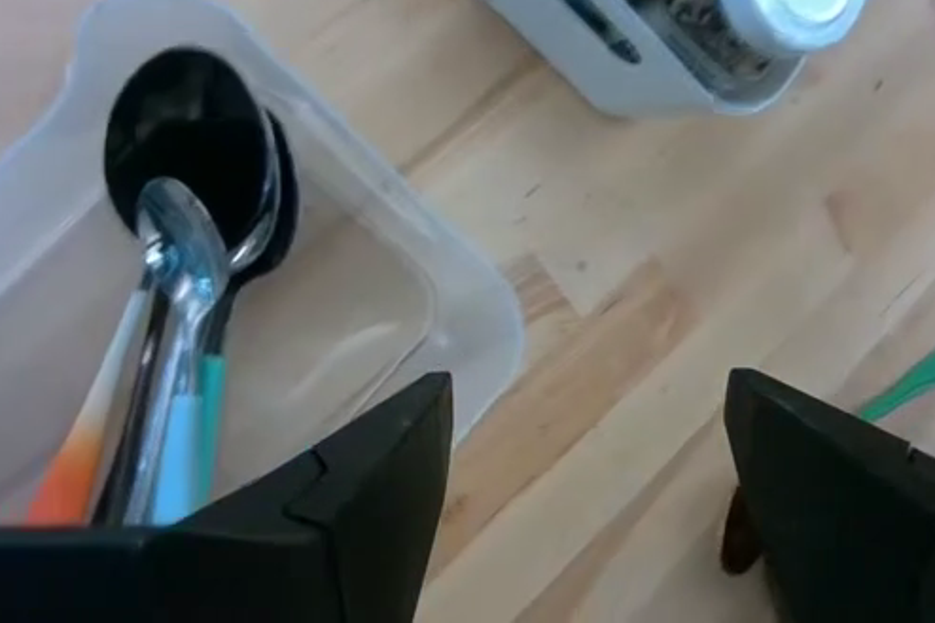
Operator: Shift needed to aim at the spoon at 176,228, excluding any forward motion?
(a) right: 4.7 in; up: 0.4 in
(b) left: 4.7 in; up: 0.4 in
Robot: b
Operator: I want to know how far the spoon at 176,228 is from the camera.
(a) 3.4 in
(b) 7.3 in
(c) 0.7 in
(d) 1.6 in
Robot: b
